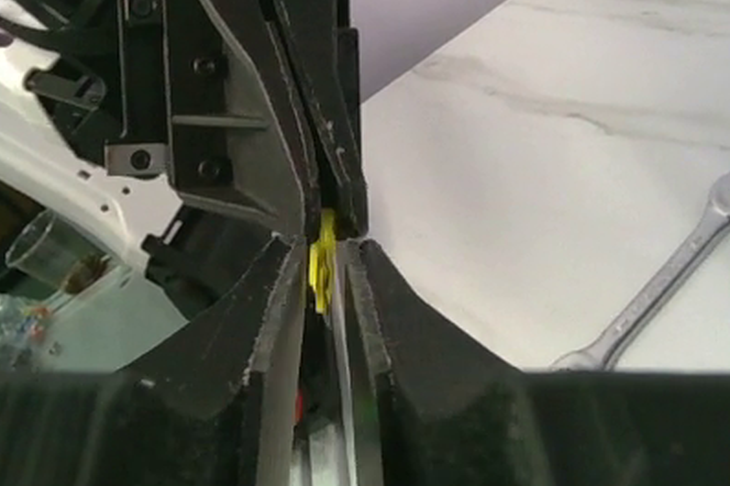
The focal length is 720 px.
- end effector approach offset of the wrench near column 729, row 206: 15.6cm
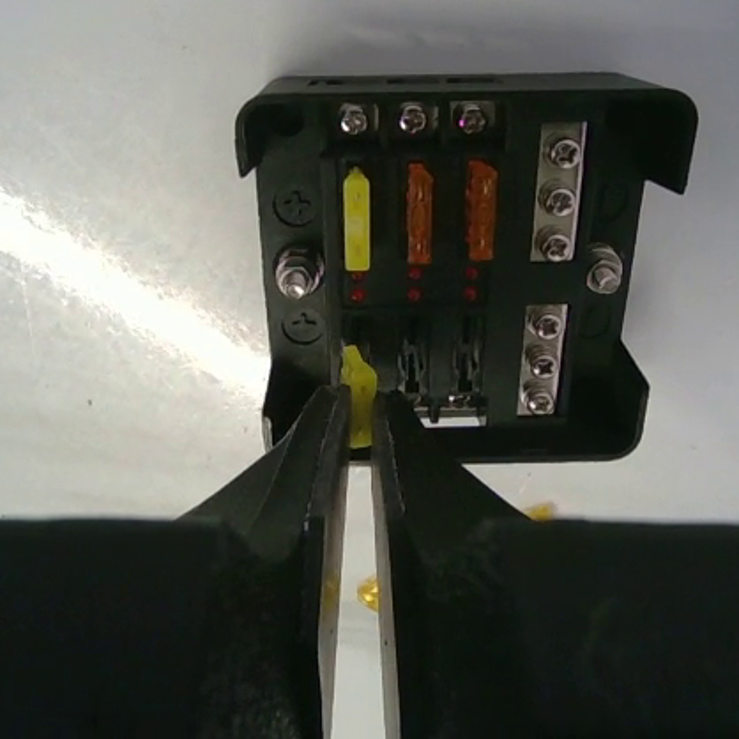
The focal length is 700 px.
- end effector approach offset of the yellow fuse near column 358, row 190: 2.6cm
